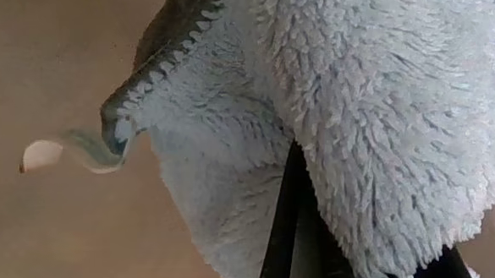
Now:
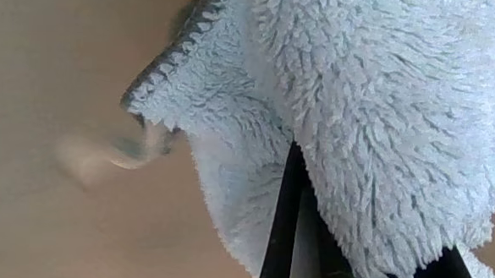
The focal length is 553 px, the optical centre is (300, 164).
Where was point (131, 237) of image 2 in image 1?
out of view
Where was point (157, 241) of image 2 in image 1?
out of view
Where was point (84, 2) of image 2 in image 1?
out of view
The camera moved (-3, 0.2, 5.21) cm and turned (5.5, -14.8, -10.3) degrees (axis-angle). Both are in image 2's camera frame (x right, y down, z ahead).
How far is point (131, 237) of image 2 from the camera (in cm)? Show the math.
Match in image 1: out of view, so can't triangulate
Estimated depth ≈ 27.0 cm
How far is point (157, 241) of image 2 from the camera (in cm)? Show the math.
Match in image 1: out of view, so can't triangulate
Estimated depth ≈ 27.5 cm
